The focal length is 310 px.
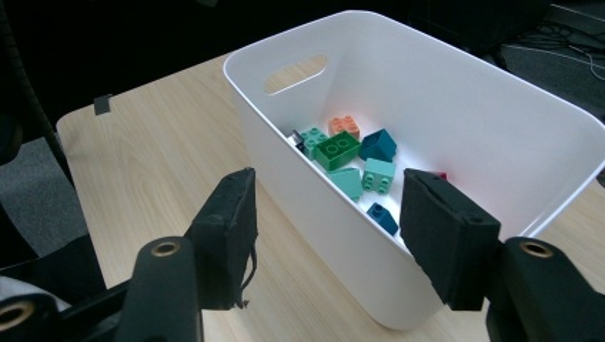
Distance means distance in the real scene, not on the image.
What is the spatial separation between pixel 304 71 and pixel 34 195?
1.20m

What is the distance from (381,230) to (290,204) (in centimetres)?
14.0

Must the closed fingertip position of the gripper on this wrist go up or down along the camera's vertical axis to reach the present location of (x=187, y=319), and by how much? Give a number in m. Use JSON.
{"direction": "down", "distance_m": 0.017}

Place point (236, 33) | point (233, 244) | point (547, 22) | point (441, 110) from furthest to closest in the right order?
point (547, 22), point (236, 33), point (441, 110), point (233, 244)

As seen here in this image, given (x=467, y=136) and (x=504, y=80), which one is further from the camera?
(x=467, y=136)

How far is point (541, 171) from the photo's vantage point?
0.24 meters

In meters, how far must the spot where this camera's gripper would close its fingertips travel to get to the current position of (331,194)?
0.08

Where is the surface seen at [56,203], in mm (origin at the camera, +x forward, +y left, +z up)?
(1116, 891, -118)

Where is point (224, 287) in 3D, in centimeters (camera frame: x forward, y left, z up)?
(6.9, 1.7, -2.6)

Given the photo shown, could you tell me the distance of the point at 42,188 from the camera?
1.16 m

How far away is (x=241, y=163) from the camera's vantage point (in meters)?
0.39

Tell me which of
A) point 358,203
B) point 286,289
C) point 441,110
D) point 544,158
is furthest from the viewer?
point 358,203

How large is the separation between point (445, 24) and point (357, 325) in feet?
5.83

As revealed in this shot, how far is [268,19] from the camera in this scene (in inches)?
43.26

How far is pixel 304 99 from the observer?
14.45 inches

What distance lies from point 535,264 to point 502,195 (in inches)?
10.22

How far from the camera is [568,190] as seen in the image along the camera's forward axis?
7.91 inches

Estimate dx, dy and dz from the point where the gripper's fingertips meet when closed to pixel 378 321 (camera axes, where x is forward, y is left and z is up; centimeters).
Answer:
(13.6, -5.3, -11.5)

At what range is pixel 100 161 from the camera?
400 millimetres

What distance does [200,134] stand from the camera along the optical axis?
42.8 cm

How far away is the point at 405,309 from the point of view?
0.682ft

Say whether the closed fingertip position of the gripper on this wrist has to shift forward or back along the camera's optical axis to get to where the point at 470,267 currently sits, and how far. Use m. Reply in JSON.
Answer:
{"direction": "back", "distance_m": 0.038}

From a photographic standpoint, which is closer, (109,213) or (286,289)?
(286,289)

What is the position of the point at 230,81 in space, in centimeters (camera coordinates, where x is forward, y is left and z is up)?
(24.6, 5.7, 7.0)

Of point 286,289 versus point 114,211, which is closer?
point 286,289

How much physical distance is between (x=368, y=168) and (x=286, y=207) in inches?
3.84

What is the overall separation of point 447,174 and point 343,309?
0.598 ft
